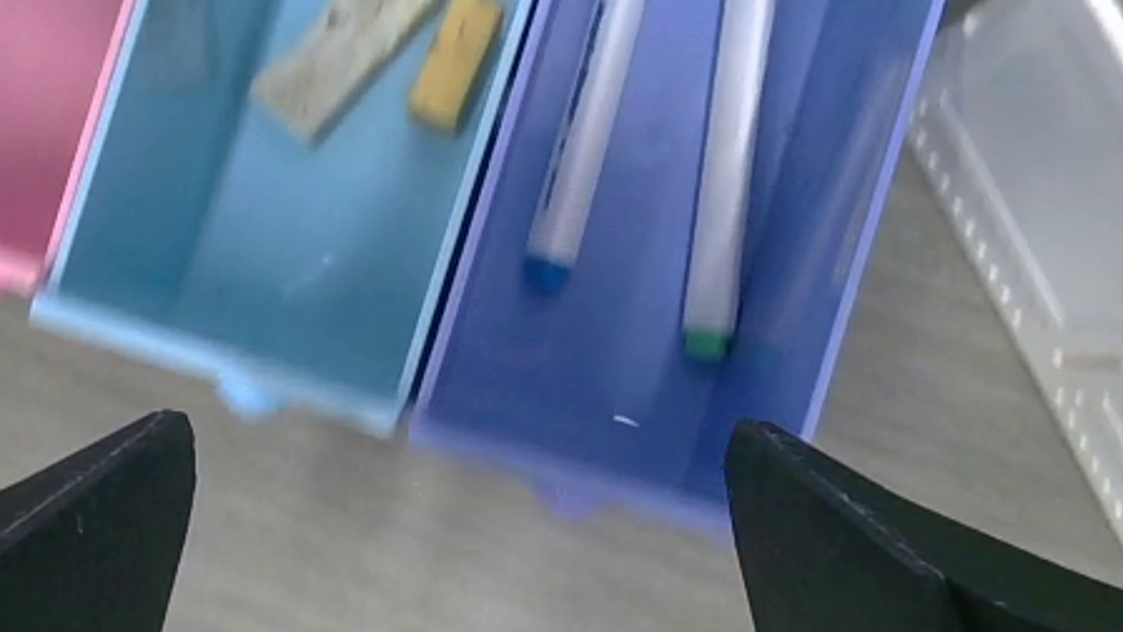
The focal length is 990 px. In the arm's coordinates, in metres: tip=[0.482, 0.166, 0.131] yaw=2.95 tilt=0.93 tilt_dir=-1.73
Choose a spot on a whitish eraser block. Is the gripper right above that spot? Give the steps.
Whitish eraser block: pixel (387, 1)
Spot straight below the gripper: (480, 418)
Gap right in the picture ≈ -0.023 m
Gap up in the picture ≈ 0.104 m
Picture right, in the arm's axes = (cos(yaw), sin(yaw)) = (cos(2.95), sin(2.95)) = (-0.982, 0.190)
Picture up, in the arm's axes = (-sin(yaw), cos(yaw)) = (-0.190, -0.982)
Move = gap right · picture right + gap up · picture up = -0.023 · (-0.982, 0.190) + 0.104 · (-0.190, -0.982) = (0.003, -0.106) m
New position = tip + move = (0.482, 0.166) + (0.003, -0.106) = (0.485, 0.060) m
Distance to move = √(0.003² + (-0.106)²) = 0.106 m
Lined up (within 0.02 m)? 0.106 ≥ 0.02, so no
